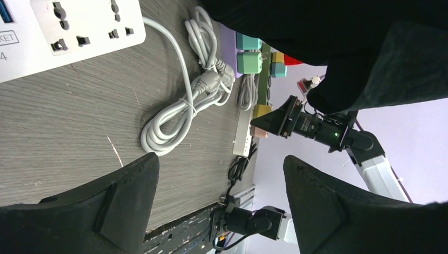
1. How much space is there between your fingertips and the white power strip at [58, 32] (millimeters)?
139 mm
